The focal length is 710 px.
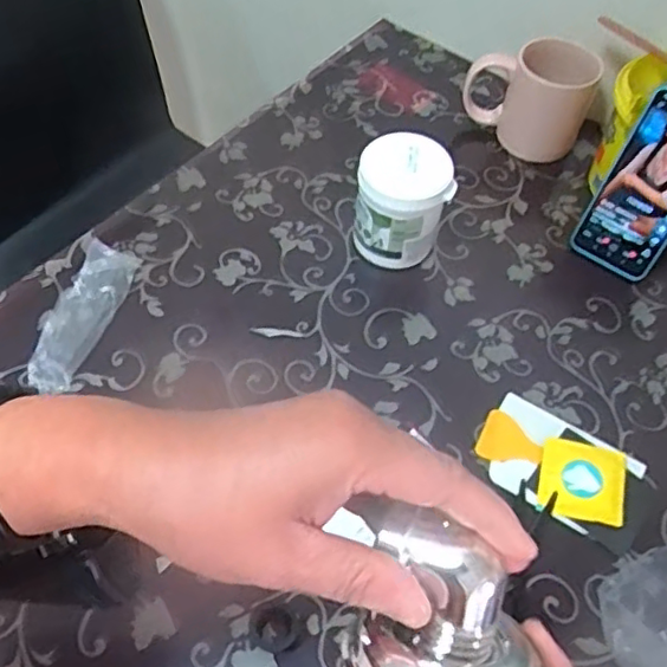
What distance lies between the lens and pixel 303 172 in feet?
2.50

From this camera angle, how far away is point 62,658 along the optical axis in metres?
0.48

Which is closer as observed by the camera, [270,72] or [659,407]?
[659,407]

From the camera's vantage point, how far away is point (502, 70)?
0.77m

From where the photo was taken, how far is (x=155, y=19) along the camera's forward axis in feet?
4.18

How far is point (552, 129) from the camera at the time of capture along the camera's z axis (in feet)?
2.52

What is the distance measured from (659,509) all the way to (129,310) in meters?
0.48

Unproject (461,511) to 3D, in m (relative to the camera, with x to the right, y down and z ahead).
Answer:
(0.043, 0.059, 0.235)

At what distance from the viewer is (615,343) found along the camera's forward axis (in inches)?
25.96

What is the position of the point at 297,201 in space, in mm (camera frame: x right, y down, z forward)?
(-38, -137, 738)

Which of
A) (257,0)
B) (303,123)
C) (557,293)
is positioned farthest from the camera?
(257,0)

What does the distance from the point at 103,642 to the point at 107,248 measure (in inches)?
13.85

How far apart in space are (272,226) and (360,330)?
15.2cm

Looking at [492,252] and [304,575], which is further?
[492,252]

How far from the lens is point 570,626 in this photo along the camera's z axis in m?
0.52

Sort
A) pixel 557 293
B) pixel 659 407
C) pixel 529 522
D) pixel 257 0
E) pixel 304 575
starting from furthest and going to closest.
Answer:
1. pixel 257 0
2. pixel 557 293
3. pixel 659 407
4. pixel 529 522
5. pixel 304 575

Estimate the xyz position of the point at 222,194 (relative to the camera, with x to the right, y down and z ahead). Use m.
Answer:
(-0.115, -0.145, 0.737)

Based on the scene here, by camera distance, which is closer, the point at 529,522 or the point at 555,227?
the point at 529,522

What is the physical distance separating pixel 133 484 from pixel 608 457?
45.8cm

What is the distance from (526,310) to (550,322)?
2.4 cm

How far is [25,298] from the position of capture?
65.9cm

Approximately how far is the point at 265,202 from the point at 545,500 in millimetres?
399

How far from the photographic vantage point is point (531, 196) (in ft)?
2.50
